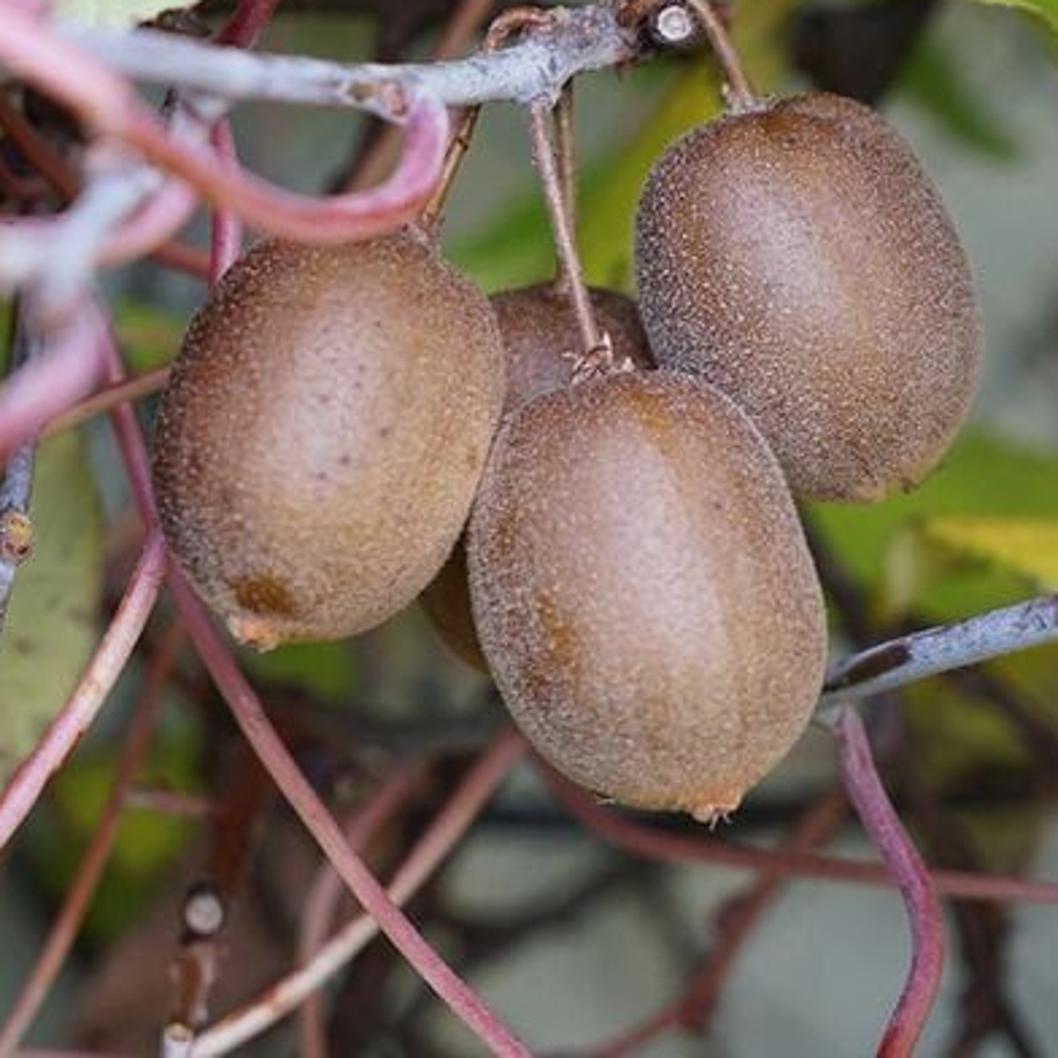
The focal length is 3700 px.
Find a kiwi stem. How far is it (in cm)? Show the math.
Location: (562, 219)
Edges: (535, 103), (589, 352)
Size in the image = sqrt((589 - 535)**2 + (352 - 103)**2) = 255 px
Real size ~ 3.6 cm
Depth = focal length * real size / size in the image = 3700 * 3.6 / 255 = 52.2 cm
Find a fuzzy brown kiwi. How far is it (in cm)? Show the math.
Location: (649, 589)
Edges: (589, 384), (708, 816)
Size in the image = sqrt((708 - 589)**2 + (816 - 384)**2) = 448 px
Real size ~ 6.1 cm
Depth = focal length * real size / size in the image = 3700 * 6.1 / 448 = 50.4 cm
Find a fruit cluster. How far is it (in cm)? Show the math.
Location: (587, 443)
Edges: (182, 557), (975, 338)
Size in the image = sqrt((975 - 182)**2 + (557 - 338)**2) = 823 px
Real size ~ 11.3 cm
Depth = focal length * real size / size in the image = 3700 * 11.3 / 823 = 50.8 cm
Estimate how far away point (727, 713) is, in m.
0.503
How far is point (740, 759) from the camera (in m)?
0.508
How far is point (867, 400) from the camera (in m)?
0.533
